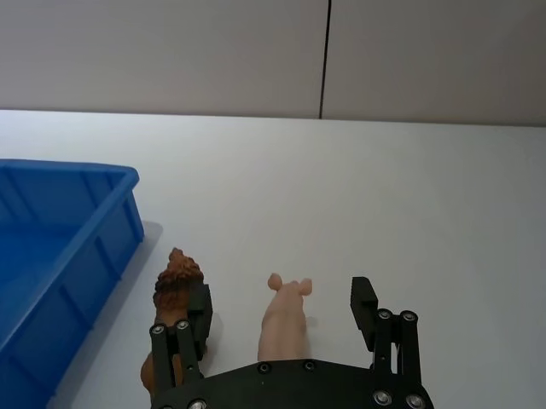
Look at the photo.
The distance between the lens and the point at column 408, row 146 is 48 centimeters.
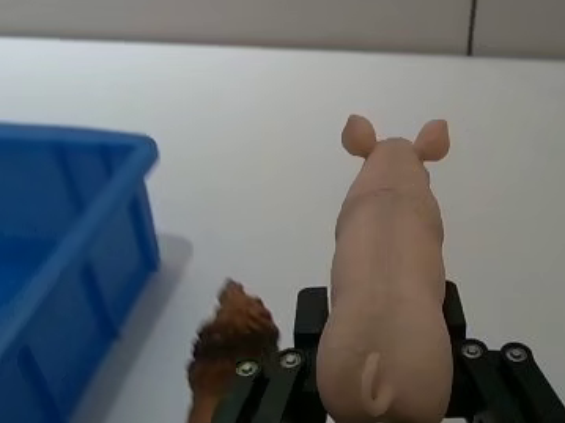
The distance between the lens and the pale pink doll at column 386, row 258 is 15 centimeters.
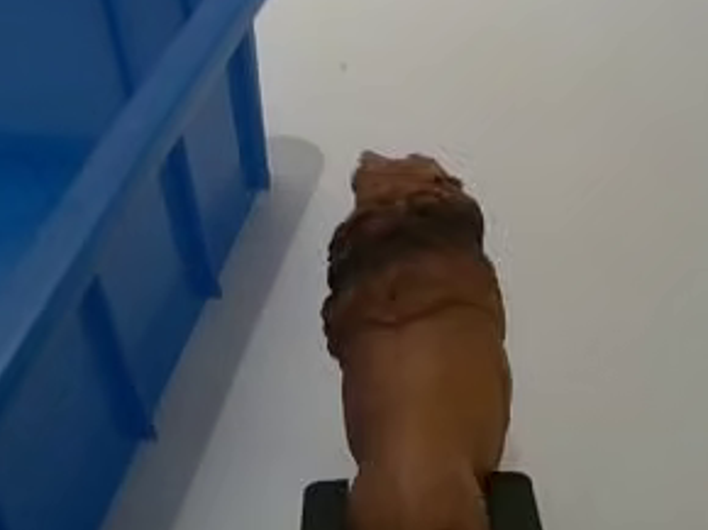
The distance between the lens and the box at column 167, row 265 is 22 centimeters.
